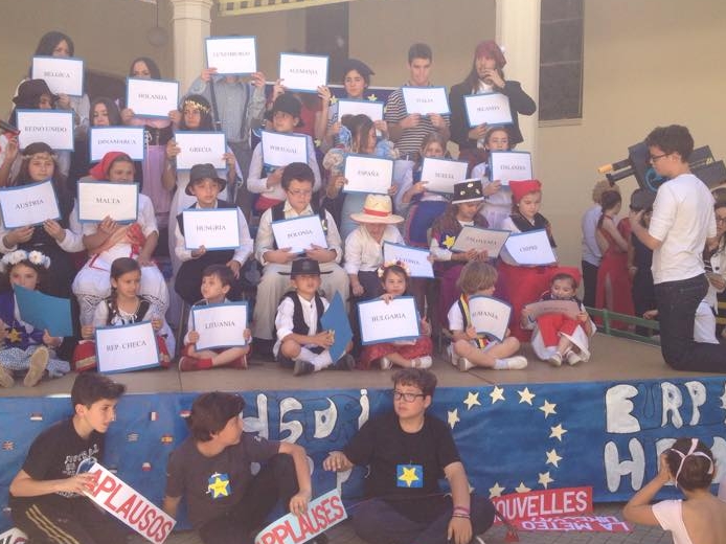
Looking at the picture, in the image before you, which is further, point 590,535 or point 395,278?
point 395,278

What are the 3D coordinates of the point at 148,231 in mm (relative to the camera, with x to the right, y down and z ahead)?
(-1305, -245, 5982)

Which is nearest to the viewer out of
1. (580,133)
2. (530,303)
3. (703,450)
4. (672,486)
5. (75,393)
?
(703,450)

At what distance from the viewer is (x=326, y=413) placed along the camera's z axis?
480cm

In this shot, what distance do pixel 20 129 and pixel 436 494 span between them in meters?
3.44

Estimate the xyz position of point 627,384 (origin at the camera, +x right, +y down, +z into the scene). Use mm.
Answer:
(1359, 578, 5085)

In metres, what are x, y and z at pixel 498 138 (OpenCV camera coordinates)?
(0.92, -0.91, 6.72)

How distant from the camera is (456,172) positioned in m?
6.57

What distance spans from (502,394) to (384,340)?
83 centimetres

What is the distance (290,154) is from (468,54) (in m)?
5.20

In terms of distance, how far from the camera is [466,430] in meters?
4.91

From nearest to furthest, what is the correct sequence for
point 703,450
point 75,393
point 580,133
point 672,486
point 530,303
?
point 703,450
point 75,393
point 672,486
point 530,303
point 580,133

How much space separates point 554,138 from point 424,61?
3.82 m

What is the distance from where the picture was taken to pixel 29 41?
10.4 m

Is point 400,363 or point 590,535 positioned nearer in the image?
point 590,535

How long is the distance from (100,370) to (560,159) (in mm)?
6659

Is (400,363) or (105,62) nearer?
(400,363)

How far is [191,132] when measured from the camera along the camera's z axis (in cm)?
625

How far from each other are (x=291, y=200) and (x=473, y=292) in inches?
48.4

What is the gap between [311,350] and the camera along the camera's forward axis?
5.50 metres

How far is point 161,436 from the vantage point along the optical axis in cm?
460

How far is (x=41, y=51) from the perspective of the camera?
6614mm

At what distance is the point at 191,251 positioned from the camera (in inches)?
227
